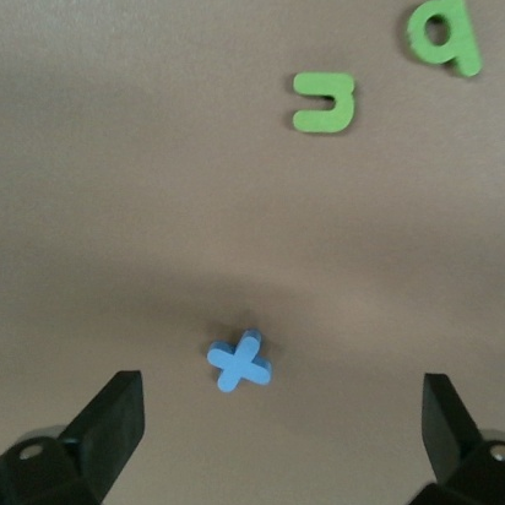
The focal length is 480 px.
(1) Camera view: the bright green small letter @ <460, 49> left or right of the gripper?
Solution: Right.
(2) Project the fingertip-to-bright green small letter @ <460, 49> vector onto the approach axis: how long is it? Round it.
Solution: 3 centimeters.
